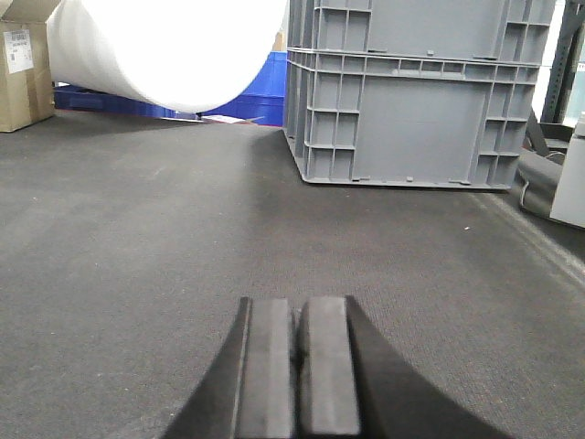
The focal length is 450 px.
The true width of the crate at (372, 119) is 225 mm.
